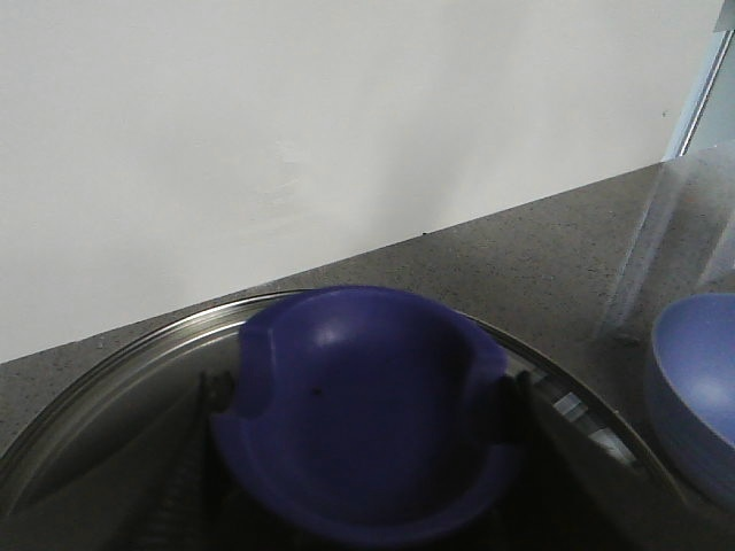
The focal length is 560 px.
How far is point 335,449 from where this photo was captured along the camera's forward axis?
10.7 cm

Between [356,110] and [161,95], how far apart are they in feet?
0.448

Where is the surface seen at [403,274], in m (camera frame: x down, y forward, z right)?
(0.018, 0.463, 0.029)

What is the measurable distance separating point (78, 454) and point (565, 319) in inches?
15.79

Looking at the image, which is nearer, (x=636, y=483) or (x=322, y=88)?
(x=636, y=483)

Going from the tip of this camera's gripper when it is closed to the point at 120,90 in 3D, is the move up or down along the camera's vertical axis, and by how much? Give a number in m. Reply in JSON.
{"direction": "up", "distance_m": 0.122}

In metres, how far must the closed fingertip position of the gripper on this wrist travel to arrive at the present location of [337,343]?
0.016

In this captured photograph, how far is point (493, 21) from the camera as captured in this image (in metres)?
0.435

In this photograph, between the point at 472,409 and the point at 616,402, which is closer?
the point at 472,409

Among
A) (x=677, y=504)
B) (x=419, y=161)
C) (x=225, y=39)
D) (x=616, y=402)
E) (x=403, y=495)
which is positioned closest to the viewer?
(x=677, y=504)

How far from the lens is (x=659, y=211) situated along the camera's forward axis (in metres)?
0.578

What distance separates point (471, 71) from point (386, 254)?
16.3 cm

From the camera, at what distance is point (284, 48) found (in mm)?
353

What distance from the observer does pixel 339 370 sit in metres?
0.120

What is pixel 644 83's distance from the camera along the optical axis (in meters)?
0.582

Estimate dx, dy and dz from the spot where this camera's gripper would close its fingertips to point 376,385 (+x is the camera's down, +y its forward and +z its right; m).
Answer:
(-0.005, 0.003, 0.002)

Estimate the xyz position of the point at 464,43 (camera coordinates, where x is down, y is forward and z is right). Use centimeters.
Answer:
(-15.8, 43.0, 7.3)

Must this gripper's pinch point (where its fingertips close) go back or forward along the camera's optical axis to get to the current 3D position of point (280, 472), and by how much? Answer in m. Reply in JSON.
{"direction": "back", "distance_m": 0.020}

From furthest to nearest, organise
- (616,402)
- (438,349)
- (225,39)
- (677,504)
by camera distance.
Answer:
1. (616,402)
2. (225,39)
3. (438,349)
4. (677,504)

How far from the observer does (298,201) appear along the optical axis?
41.9cm

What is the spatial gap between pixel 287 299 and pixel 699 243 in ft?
1.716

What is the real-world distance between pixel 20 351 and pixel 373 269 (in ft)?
0.831

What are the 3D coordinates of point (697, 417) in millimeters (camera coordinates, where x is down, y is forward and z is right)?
(80, 276, 159)

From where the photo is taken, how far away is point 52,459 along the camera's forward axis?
0.487 feet

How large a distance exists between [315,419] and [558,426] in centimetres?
4.5

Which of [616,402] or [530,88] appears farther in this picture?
[530,88]

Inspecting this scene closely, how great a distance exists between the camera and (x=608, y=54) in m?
0.527
